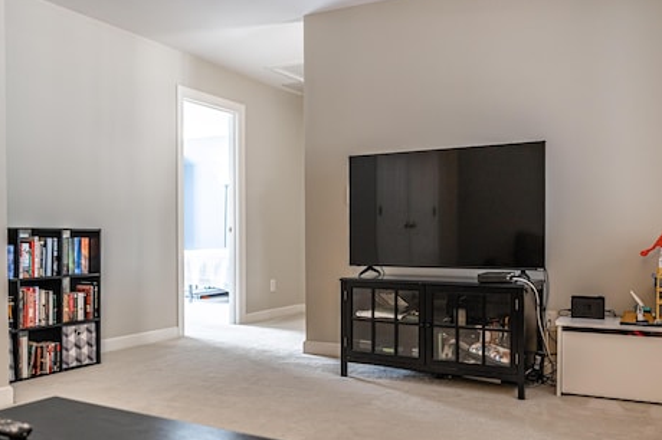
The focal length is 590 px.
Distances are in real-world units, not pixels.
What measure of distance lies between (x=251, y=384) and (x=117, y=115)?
8.36ft

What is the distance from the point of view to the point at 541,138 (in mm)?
3664

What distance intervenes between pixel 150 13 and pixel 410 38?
6.42 ft

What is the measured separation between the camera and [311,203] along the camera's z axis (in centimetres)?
449

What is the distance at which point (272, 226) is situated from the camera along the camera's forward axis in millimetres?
6500

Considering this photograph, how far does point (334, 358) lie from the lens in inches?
167

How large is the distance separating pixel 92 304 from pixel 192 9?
7.38ft

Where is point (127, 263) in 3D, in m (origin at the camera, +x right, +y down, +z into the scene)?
(-1.65, 0.36, 4.83)

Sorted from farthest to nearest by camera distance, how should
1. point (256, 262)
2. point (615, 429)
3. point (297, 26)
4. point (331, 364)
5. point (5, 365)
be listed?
point (256, 262) → point (297, 26) → point (331, 364) → point (5, 365) → point (615, 429)

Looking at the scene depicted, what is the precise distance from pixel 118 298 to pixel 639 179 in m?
3.82

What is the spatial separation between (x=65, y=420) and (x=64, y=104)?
3.39 m

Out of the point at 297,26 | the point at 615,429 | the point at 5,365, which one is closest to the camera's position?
the point at 615,429

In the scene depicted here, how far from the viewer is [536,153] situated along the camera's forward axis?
134 inches

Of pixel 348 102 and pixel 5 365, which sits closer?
pixel 5 365

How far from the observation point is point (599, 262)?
11.4 ft

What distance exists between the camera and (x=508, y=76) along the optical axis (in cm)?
379

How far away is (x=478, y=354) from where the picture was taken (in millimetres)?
3324

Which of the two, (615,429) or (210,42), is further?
(210,42)

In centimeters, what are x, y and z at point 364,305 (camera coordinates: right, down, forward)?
(21, 54, 371)

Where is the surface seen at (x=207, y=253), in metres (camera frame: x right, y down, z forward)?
(-1.74, 0.48, 8.42)

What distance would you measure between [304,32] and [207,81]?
1.46m

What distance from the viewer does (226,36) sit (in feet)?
16.5

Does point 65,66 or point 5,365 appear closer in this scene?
point 5,365
